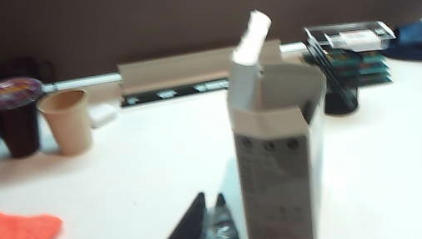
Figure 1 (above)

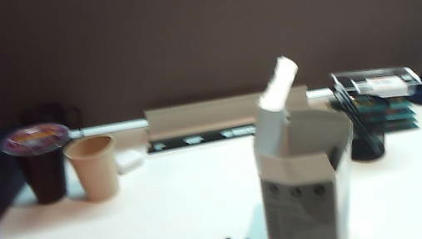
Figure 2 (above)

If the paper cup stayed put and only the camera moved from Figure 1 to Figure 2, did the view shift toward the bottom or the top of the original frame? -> the top
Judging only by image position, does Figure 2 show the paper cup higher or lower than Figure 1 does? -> lower
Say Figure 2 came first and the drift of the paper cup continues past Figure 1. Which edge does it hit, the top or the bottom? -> the top
